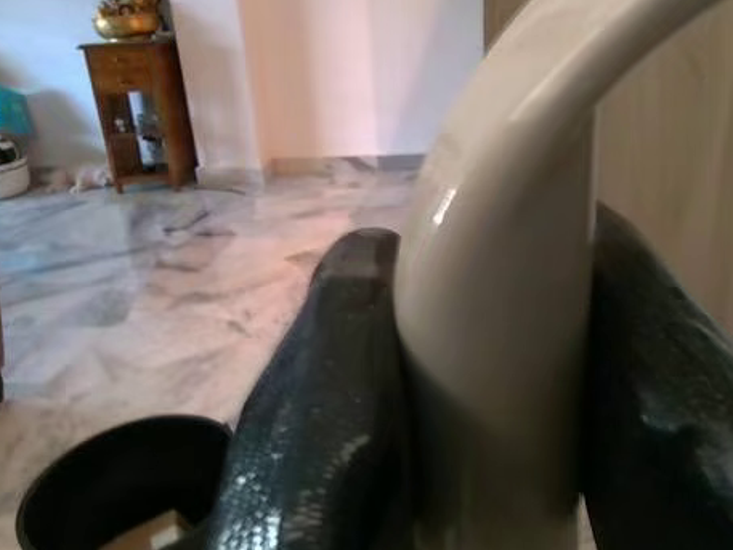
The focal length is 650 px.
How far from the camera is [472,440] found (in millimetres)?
69

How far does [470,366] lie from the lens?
6.6cm

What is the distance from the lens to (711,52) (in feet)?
2.952

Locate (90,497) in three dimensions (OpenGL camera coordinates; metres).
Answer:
(-0.380, -0.308, -0.926)

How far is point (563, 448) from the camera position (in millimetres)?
70

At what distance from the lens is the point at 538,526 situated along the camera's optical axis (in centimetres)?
7.4

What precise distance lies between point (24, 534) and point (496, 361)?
0.928m

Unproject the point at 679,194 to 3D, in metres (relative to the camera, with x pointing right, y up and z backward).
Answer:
(0.497, 0.127, -0.995)

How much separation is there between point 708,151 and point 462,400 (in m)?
1.049

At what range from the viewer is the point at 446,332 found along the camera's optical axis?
6.5 centimetres

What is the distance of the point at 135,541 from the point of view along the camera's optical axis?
3.139 ft

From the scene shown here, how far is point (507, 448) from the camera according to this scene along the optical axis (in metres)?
0.069

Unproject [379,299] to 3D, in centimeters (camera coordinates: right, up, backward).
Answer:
(0.2, -0.3, -7.0)

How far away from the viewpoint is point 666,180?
989mm
